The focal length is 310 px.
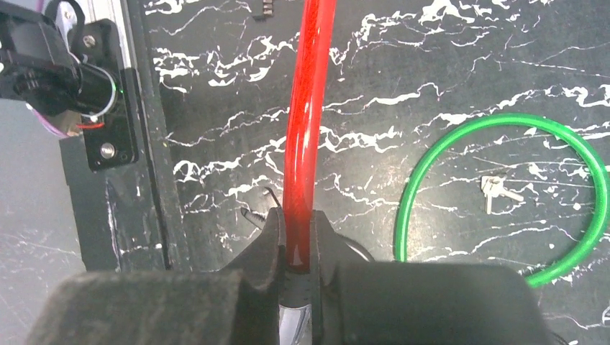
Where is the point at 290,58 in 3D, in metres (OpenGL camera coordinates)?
(-0.019, 0.142, -0.377)

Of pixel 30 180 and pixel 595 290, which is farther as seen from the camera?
pixel 30 180

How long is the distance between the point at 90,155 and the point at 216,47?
0.22m

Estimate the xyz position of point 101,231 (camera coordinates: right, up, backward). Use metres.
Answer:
(-0.274, -0.076, -0.416)

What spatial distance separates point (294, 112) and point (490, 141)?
0.987 feet

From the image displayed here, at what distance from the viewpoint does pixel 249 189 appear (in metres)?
0.38

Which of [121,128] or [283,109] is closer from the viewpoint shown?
[283,109]

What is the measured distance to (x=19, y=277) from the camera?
437mm

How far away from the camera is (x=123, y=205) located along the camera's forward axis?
0.41 m

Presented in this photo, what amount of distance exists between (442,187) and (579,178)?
139mm

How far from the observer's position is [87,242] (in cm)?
41.9

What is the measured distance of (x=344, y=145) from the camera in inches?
14.38

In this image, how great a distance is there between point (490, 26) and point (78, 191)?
0.55 meters

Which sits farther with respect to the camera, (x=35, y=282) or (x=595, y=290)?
(x=35, y=282)

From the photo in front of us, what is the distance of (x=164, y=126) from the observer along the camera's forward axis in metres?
0.40

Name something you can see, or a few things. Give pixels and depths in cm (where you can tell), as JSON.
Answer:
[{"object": "red cable lock", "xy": [305, 108]}, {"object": "keys", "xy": [497, 188], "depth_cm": 33.3}]

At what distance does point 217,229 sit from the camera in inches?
15.35

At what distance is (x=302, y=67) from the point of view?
0.12 meters
